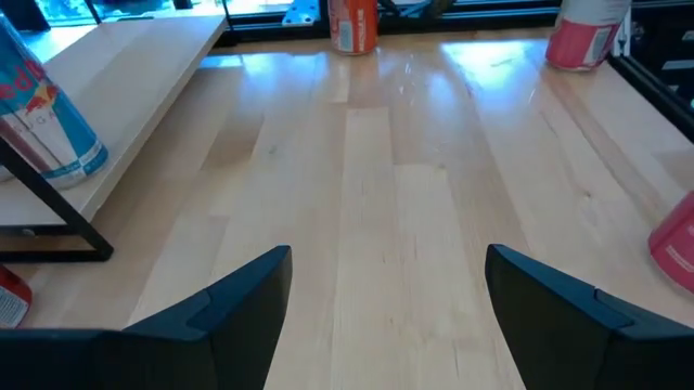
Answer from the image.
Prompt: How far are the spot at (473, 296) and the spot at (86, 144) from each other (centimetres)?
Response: 30.5 centimetres

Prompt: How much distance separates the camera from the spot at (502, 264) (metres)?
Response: 0.091 metres

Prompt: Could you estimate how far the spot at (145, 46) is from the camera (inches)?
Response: 17.9 inches

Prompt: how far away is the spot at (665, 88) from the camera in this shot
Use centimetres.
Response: 38.6 centimetres

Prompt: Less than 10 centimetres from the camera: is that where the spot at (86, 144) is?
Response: No

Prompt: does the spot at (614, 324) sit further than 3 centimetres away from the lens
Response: Yes

